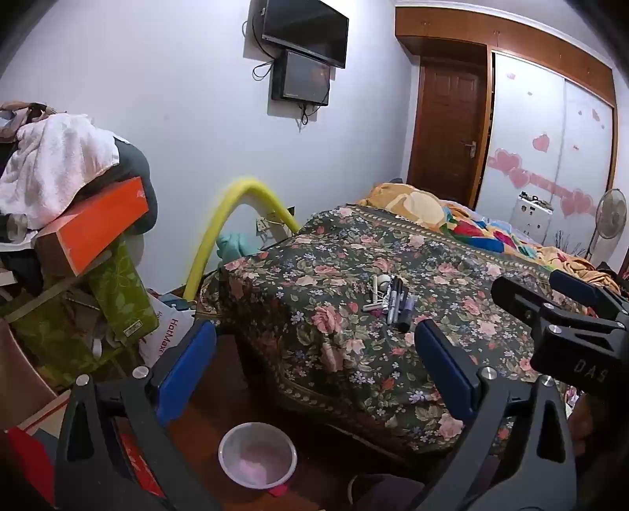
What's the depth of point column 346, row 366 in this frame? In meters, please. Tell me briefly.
Approximately 0.39 meters.
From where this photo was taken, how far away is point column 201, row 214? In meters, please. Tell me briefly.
1.04 meters.
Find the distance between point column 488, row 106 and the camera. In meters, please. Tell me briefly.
About 1.48 meters.
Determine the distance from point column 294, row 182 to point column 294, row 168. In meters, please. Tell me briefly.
roughly 0.09 meters
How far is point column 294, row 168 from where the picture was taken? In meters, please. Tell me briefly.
About 1.43 meters from the camera.
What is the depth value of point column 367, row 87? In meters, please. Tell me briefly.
I'd estimate 1.68 meters.
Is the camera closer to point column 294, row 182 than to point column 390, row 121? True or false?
True
